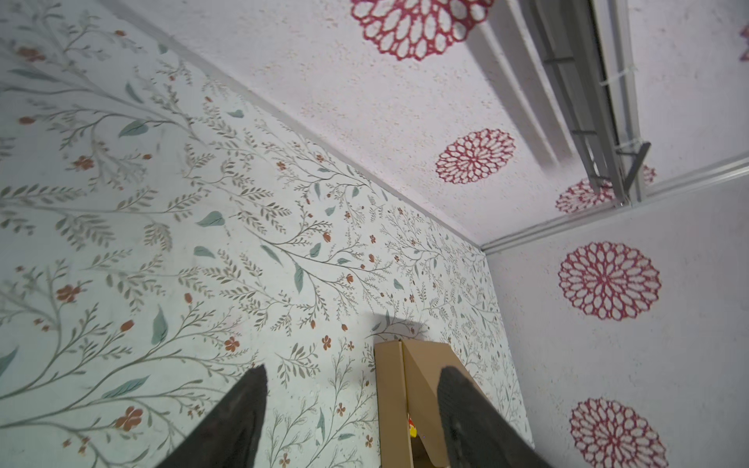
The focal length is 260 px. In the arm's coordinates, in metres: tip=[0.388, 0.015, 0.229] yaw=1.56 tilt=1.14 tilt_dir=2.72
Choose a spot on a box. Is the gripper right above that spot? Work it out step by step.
Box: pixel (409, 361)
Going straight down, the gripper lands at: (194, 386)
Offset right in the picture ≈ 0.251 m
Offset up in the picture ≈ 0.029 m
Picture right, in the arm's axes = (cos(yaw), sin(yaw)) = (cos(1.56), sin(1.56)) = (0.011, 1.000)
Picture up, in the arm's axes = (-sin(yaw), cos(yaw)) = (-1.000, 0.011)
Move = offset right × picture right + offset up × picture up = 0.251 × (0.011, 1.000) + 0.029 × (-1.000, 0.011) = (-0.026, 0.251) m
New position = tip + move = (0.388, 0.015) + (-0.026, 0.251) = (0.362, 0.266) m
Length of the move = √((-0.026)² + 0.251²) = 0.252 m
Lined up (within 0.02 m)? 0.252 ≥ 0.02, so no
